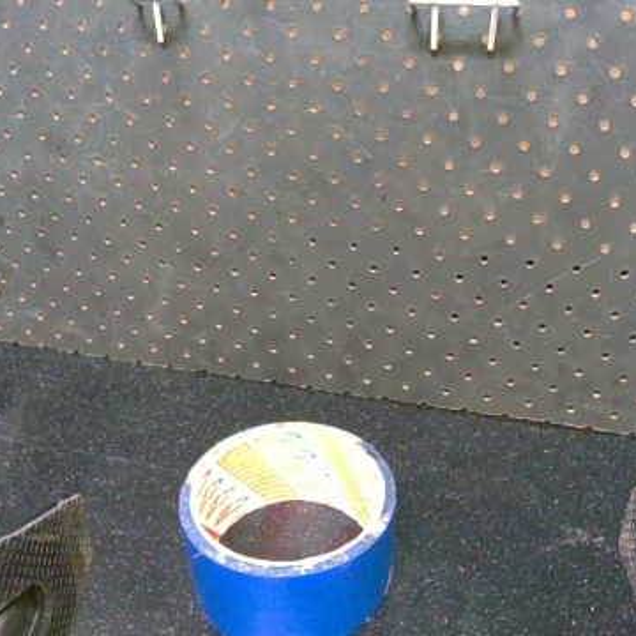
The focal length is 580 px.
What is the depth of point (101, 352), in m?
0.423
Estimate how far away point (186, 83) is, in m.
0.332
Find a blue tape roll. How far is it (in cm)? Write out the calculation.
Pixel: (315, 594)
Edge pixels: (182, 529), (393, 529)
Apparent size = 393 - 182 = 211 px
True size ≈ 8.5 cm
Distance from the camera = focal length × true size / apparent size = 580 × 8.5 / 211 = 23.4 cm
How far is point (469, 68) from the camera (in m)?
0.295
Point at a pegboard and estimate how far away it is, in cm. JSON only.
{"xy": [578, 228], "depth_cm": 31.4}
